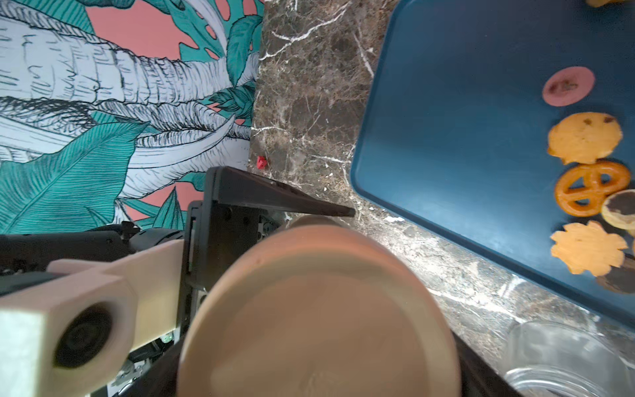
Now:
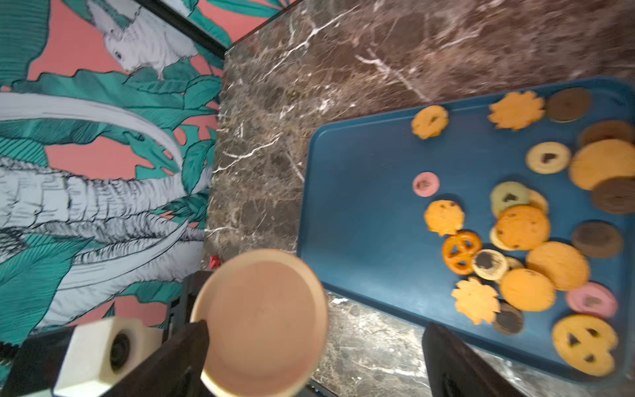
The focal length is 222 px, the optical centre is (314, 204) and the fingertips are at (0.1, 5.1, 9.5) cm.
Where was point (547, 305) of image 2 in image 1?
out of view
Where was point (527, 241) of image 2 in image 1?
out of view
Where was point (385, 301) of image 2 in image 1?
[452, 229]
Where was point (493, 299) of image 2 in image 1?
[617, 252]
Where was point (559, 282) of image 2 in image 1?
out of view
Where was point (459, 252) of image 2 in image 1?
[586, 188]
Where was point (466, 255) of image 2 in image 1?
[596, 193]
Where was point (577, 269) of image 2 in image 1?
out of view
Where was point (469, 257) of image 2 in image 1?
[599, 196]
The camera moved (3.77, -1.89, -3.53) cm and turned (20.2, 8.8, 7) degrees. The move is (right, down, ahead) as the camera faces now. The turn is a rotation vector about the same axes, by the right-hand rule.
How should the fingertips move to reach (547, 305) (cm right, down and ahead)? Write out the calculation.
Match in image 1: out of view, so can't triangulate
Estimated depth ≈ 21.5 cm
Right of the camera ≈ 22.7 cm
Down from the camera ≈ 9.1 cm
From the fingertips = (right, down, depth) − fingertips = (22.7, 9.1, 21.5) − (0.1, 5.1, 9.5) = (22.6, 4.0, 12.0) cm
Between the fingers? no
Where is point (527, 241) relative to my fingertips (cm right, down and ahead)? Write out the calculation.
Match in image 1: out of view, so can't triangulate
Estimated depth ≈ 22.4 cm
Right of the camera ≈ 21.5 cm
Down from the camera ≈ 3.4 cm
From the fingertips = (right, down, depth) − fingertips = (21.5, 3.4, 22.4) − (0.1, 5.1, 9.5) = (21.4, -1.7, 12.9) cm
Between the fingers? no
